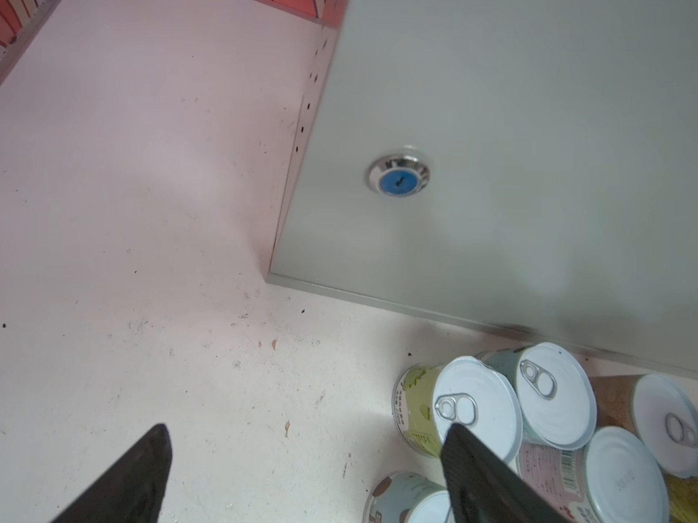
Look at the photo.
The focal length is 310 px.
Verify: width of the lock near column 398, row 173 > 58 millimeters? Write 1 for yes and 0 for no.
0
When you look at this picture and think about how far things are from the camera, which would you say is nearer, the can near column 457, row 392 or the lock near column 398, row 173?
The lock.
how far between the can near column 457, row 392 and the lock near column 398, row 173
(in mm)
176 millimeters.
